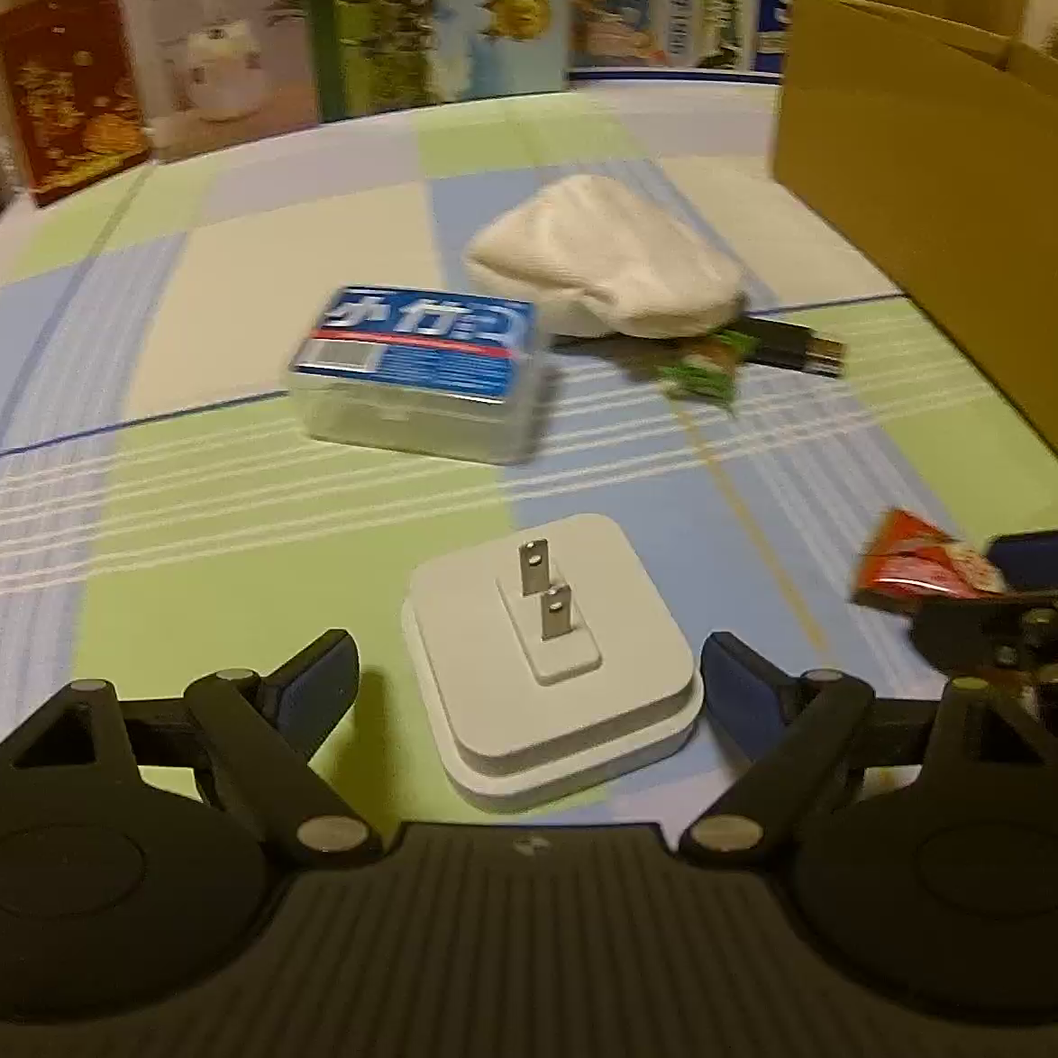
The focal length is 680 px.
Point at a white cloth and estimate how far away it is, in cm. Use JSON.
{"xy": [605, 261], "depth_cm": 23.8}
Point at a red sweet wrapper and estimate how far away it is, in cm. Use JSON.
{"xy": [910, 559], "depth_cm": 17.4}
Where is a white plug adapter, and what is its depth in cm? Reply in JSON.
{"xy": [555, 669], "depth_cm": 13.3}
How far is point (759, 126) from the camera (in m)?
0.457
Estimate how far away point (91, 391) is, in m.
0.256
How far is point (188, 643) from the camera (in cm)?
17.8
